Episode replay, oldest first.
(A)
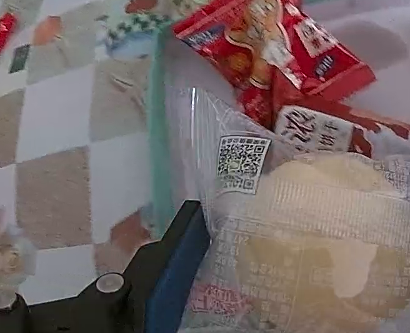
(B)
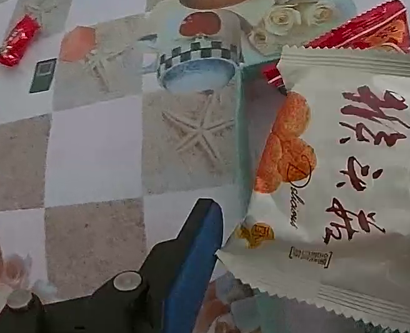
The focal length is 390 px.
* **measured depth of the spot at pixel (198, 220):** 10.4 centimetres
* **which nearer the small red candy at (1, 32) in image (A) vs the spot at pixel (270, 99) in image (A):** The spot at pixel (270, 99) in image (A)
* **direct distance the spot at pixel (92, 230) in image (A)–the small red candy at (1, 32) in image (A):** 20.0 centimetres
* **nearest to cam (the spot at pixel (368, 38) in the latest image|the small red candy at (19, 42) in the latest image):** The spot at pixel (368, 38) in the latest image
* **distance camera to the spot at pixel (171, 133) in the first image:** 21.4 centimetres
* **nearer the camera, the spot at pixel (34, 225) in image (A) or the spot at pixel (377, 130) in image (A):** The spot at pixel (377, 130) in image (A)
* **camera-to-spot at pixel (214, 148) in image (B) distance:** 20.3 centimetres
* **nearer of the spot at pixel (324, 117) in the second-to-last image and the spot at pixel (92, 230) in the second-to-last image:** The spot at pixel (324, 117) in the second-to-last image
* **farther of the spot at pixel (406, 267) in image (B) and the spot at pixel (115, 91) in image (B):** The spot at pixel (115, 91) in image (B)
